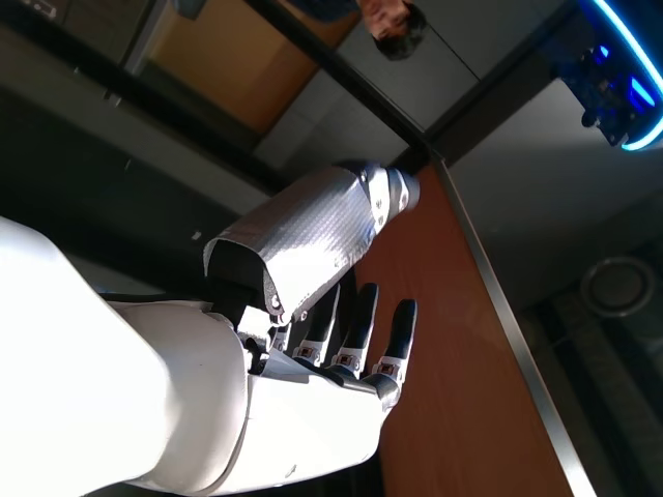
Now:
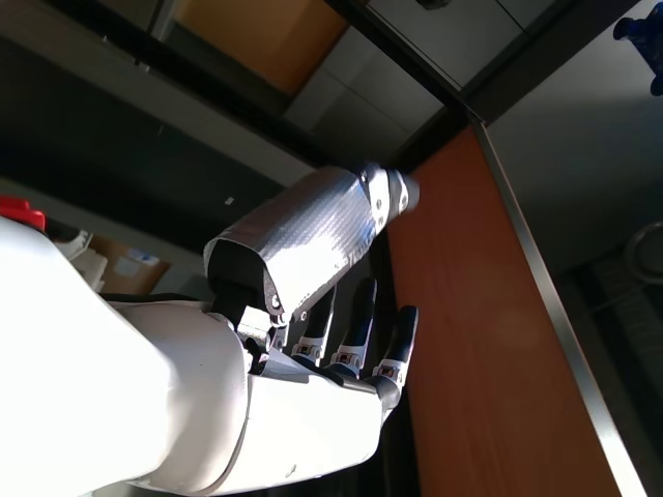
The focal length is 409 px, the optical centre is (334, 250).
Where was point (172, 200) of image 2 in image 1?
[137, 234]
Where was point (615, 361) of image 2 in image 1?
[577, 395]
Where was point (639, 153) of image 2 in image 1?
[588, 195]
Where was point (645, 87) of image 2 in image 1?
[589, 135]
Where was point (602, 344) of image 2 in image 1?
[564, 377]
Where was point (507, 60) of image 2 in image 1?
[466, 107]
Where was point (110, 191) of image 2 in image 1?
[71, 223]
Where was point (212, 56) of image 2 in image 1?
[184, 93]
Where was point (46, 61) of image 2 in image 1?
[10, 92]
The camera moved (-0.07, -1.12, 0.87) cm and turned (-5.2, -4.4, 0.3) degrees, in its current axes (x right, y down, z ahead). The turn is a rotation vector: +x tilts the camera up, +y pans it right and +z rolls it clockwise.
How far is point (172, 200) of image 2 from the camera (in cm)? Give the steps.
Same point in image 1: (137, 234)
Lens distortion: small
Corrected for the turn = (137, 234) rotated by (5.2, 4.4, -0.3) degrees = (173, 199)
Disparity in x = 173 - 172 = 1 px, too small to triangulate
Depth by eye ≈ 294.0 cm
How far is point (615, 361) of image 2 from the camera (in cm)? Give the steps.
Same point in image 1: (577, 395)
Lens distortion: small
Corrected for the turn = (577, 395) rotated by (5.2, 4.4, -0.3) degrees = (615, 359)
Disparity in y = 359 - 361 = -2 px, too small to triangulate
Depth by eye ≈ 277.0 cm
